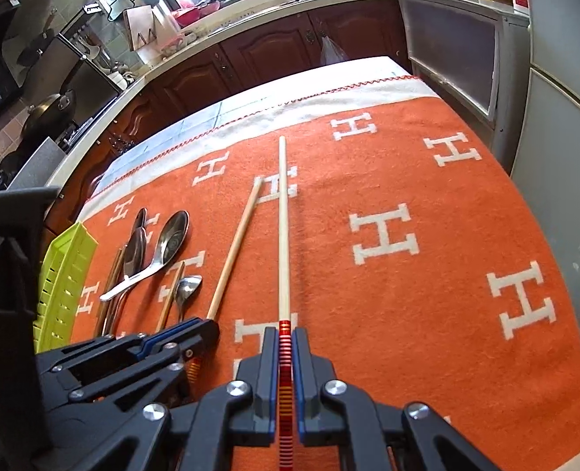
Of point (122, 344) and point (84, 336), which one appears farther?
point (84, 336)

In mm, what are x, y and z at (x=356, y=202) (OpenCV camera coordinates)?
(53, -27, 210)

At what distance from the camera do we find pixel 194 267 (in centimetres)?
22.9

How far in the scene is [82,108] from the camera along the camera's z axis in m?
0.790

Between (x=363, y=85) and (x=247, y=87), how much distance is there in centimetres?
85.6

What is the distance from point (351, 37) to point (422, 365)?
115.7 centimetres

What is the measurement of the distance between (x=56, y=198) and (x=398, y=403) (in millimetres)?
741

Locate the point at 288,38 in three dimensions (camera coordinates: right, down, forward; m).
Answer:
(-0.002, -0.790, 0.861)

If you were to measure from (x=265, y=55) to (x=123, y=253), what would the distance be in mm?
998

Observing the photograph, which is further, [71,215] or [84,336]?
[71,215]

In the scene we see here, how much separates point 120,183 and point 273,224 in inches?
14.73

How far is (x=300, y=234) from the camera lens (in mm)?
210

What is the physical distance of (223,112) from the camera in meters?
0.435

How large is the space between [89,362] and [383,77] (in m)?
0.470

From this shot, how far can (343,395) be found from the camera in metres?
0.071

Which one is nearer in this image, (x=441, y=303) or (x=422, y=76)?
(x=441, y=303)

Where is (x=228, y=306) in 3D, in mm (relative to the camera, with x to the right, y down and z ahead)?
(-46, 53, 193)

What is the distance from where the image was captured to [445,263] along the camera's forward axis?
0.156 metres

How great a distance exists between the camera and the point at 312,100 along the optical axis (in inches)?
13.47

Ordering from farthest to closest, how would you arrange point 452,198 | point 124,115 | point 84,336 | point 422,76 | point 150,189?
point 422,76 > point 124,115 > point 150,189 > point 84,336 > point 452,198

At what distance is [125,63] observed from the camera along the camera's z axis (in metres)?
0.946

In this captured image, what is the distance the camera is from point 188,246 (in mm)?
248

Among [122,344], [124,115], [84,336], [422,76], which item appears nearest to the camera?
[122,344]
